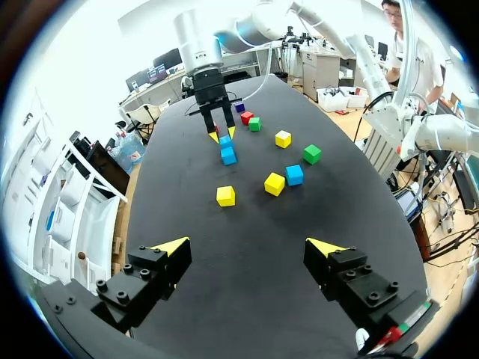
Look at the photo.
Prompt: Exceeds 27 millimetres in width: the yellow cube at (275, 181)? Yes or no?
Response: yes

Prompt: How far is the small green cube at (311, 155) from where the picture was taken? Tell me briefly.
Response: It's about 330 millimetres away.

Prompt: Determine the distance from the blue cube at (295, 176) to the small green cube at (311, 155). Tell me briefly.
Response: The distance is about 74 millimetres.

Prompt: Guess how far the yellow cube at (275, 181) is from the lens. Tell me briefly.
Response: About 307 millimetres.

